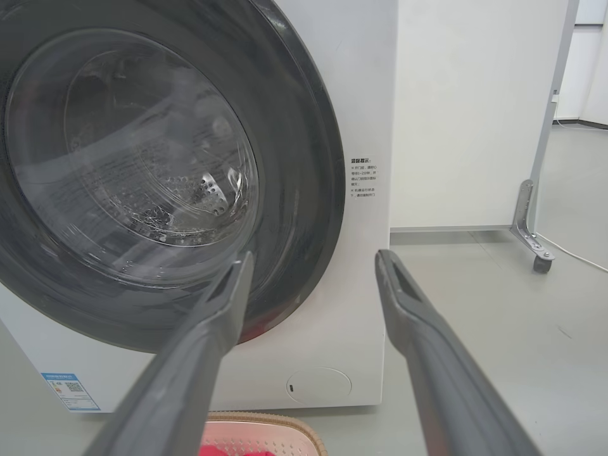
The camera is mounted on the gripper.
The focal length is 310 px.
Depth comparison of the spot at (x=94, y=187) and the spot at (x=458, y=154): the farther is the spot at (x=458, y=154).
Between the spot at (x=522, y=358) and the spot at (x=458, y=154), the distance is 579 mm.
In this image, the depth of the spot at (x=155, y=217) is roughly 434 mm.
The z-distance from the camera to the spot at (x=334, y=397) is 541 mm.
A string stretched from the spot at (x=259, y=308) to the spot at (x=155, y=217) would measure 186 mm.
